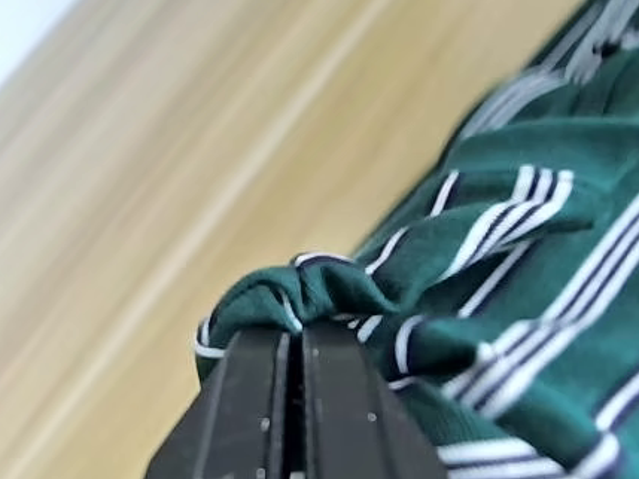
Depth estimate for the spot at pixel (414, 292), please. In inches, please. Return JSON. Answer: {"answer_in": 4.2}
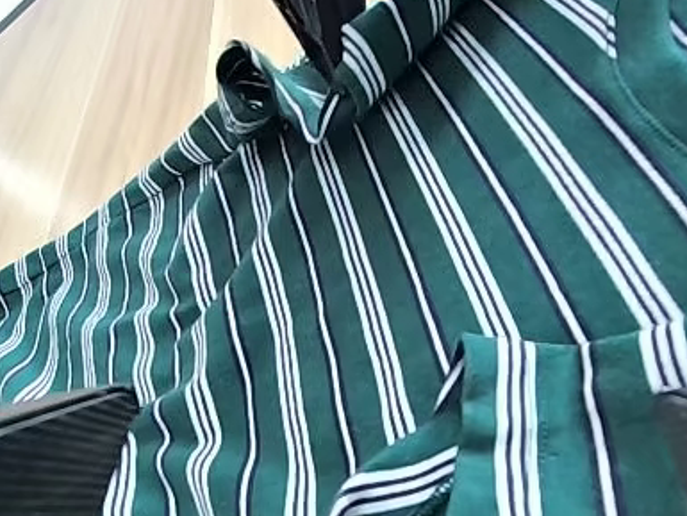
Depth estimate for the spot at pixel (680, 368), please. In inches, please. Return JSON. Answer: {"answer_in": 4.5}
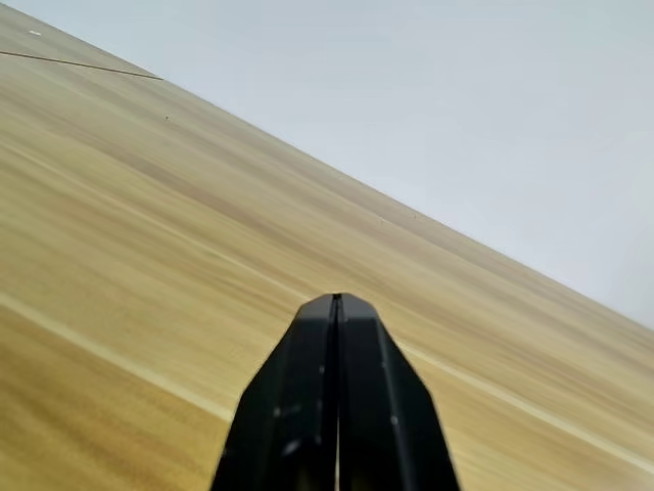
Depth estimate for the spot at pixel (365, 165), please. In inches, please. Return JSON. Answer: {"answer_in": 23.5}
